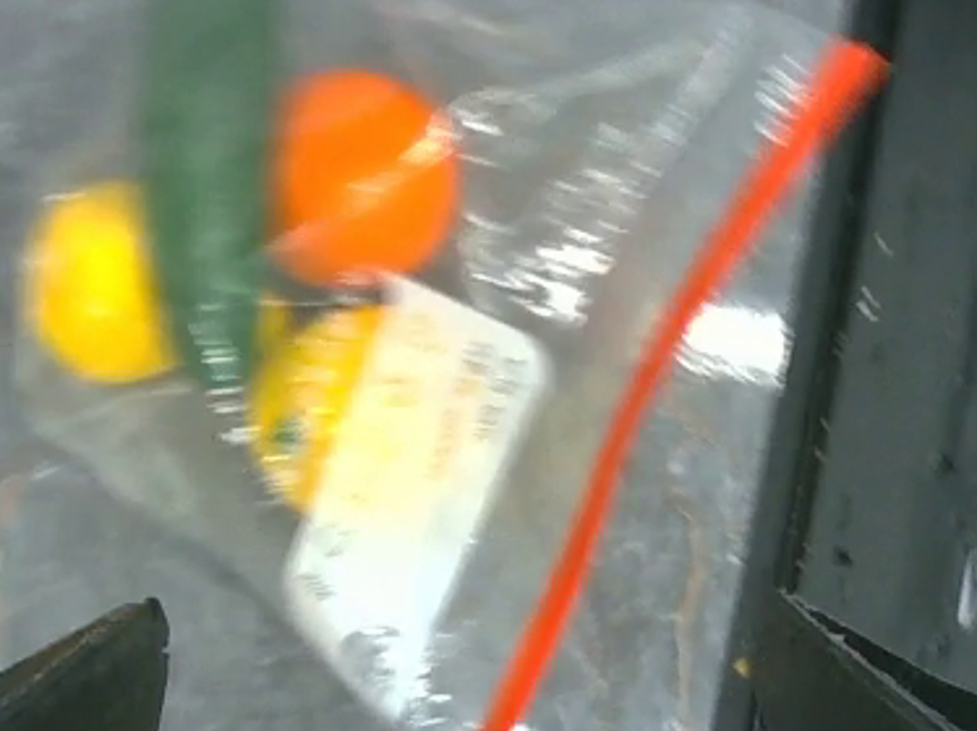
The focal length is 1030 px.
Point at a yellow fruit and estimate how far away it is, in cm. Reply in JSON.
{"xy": [304, 387], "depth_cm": 32.6}
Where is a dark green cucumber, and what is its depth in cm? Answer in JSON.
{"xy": [210, 53], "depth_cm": 31.8}
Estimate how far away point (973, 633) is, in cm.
37.8
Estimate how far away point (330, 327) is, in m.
0.325
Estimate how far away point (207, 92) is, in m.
0.316
